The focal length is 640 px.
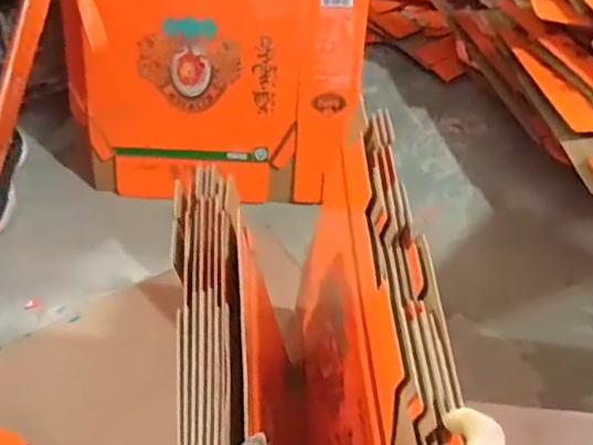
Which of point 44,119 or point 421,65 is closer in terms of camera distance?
point 44,119

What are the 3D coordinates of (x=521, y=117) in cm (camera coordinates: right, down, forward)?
(39.7, -18.5, 116.2)

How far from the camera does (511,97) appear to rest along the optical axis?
1.174 metres

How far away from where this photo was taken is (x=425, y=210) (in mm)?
1165

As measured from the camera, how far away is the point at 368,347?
1.865 feet

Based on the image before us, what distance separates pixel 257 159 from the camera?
1097 millimetres

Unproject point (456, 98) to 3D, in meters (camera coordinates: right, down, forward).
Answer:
(0.331, -0.257, 1.358)

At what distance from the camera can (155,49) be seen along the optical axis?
101.3cm

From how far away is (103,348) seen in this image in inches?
37.97

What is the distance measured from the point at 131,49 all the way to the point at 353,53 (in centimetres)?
35.4

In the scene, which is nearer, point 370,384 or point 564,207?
point 370,384

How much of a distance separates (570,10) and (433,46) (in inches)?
13.52

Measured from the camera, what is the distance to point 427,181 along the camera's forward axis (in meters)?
1.184

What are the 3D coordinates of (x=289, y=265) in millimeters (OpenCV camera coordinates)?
(-12, 73, 1084)

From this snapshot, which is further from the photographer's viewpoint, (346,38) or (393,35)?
(393,35)

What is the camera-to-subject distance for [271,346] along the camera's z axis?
32.46 inches

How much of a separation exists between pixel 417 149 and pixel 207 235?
29.78 inches

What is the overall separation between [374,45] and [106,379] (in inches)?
36.22

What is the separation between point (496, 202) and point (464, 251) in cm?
12.5

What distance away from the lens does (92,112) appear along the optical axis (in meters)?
1.051

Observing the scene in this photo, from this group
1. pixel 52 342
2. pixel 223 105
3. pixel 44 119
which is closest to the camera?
pixel 52 342

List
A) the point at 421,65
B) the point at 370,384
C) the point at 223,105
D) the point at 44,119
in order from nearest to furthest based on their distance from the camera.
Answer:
the point at 370,384 → the point at 223,105 → the point at 44,119 → the point at 421,65

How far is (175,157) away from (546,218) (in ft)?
2.199
